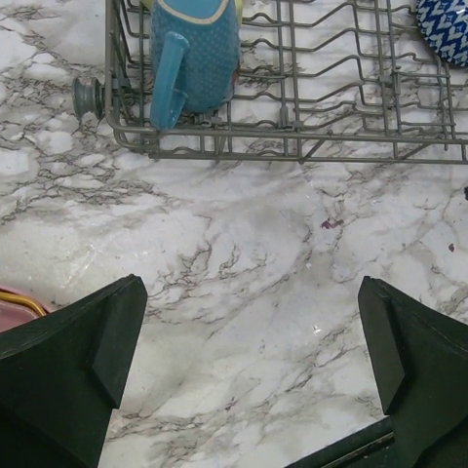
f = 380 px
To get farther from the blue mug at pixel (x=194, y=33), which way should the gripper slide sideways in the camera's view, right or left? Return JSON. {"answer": "right"}
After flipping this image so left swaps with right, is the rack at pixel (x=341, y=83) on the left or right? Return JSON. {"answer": "left"}
